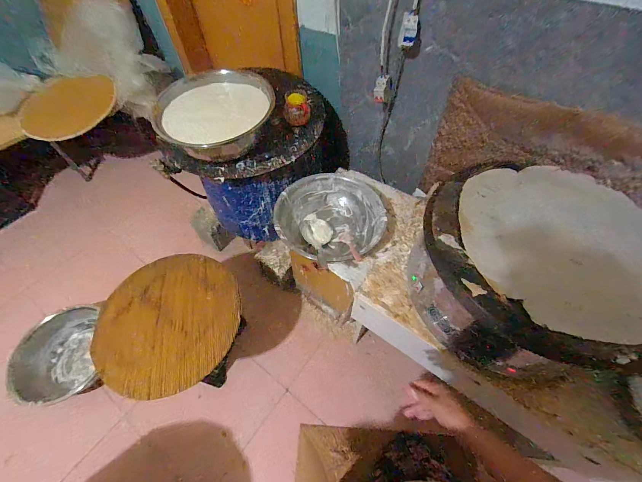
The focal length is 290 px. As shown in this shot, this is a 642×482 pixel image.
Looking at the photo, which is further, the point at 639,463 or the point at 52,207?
the point at 52,207

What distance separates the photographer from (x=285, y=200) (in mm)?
1033

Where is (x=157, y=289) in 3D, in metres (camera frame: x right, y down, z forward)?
(-0.608, 0.180, 1.069)

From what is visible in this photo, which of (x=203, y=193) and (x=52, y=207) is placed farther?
(x=52, y=207)

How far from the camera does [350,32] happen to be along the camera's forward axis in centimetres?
103.0

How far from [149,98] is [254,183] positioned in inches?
48.24

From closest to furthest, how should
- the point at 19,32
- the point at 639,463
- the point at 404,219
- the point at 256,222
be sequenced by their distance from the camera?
the point at 639,463, the point at 404,219, the point at 256,222, the point at 19,32

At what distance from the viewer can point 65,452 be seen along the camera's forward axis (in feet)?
4.139

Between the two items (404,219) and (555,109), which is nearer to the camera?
(555,109)

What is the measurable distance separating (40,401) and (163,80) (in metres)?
1.813

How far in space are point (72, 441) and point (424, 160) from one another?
2010mm

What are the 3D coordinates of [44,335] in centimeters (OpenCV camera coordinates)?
(-133.4, 45.7, 139.0)

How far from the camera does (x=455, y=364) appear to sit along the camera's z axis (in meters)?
0.878

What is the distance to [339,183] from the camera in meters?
1.089

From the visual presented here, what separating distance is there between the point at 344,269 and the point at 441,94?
0.672 metres

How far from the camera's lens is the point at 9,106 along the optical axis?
1.515 metres

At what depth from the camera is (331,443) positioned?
1.170m

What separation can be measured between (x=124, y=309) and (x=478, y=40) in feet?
4.608

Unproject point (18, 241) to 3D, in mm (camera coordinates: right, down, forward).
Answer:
(-1595, 1, 1517)

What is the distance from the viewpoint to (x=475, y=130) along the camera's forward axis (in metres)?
0.950

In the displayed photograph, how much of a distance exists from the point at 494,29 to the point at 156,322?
1.353 meters

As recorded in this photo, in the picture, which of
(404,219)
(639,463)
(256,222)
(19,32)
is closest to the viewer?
(639,463)

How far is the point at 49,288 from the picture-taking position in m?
1.573
